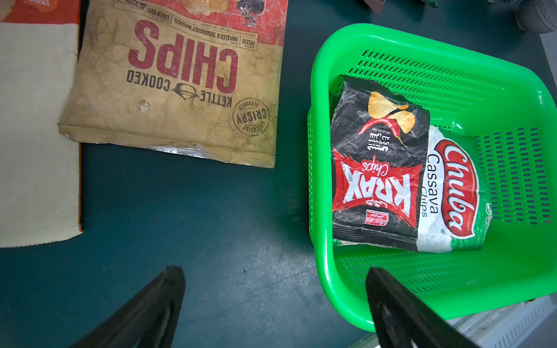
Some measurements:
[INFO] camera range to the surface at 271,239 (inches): 9
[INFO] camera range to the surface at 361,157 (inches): 9
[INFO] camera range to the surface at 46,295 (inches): 7
